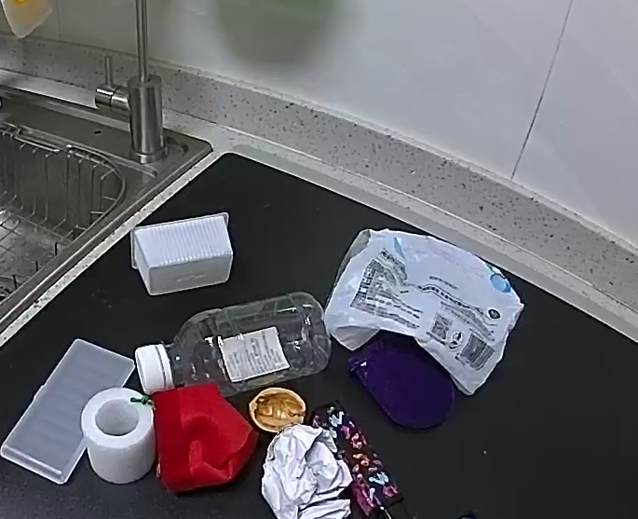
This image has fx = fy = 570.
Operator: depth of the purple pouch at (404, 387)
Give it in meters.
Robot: 0.407m
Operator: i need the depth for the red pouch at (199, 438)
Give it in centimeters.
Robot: 31.1cm
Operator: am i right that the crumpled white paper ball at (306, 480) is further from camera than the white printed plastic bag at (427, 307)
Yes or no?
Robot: no
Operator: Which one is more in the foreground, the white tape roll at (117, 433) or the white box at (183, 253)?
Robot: the white tape roll
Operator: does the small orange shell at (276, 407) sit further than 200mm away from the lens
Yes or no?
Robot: yes
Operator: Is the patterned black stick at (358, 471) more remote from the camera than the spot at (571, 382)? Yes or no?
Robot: no
